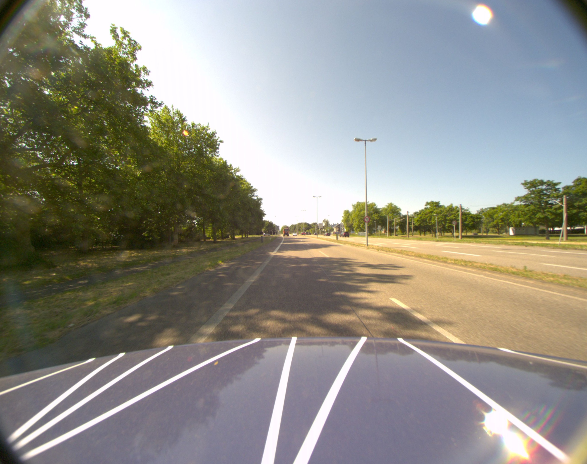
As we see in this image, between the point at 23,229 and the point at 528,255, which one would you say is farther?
the point at 528,255

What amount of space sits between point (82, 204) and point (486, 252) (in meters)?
27.3

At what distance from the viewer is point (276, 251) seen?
18.4m

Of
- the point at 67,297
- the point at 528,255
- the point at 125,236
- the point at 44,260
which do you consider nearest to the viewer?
the point at 67,297

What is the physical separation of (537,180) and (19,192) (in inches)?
2750

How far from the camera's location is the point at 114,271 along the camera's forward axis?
11.4 metres

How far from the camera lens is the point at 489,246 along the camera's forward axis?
73.6ft

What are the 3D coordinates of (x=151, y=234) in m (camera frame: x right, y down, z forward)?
(-18.34, -0.02, 26.33)

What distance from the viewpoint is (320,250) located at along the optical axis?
1840 centimetres

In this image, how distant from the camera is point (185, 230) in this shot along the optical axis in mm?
54174

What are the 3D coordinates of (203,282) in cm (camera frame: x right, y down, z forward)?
(-325, 170, 733)

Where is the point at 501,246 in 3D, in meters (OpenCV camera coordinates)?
(21.13, 1.25, 21.11)

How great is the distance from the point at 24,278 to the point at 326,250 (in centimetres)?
1760

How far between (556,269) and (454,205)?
172 feet

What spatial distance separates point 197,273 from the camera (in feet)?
27.6

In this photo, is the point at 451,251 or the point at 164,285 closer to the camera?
the point at 164,285

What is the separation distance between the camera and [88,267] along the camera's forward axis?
12.4m

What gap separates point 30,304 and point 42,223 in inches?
365

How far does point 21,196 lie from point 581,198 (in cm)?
7881

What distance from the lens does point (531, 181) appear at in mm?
41032

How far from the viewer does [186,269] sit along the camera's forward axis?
33.6ft

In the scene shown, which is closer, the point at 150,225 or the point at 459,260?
the point at 459,260

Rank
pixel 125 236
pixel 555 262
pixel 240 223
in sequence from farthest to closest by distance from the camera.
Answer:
pixel 240 223
pixel 125 236
pixel 555 262
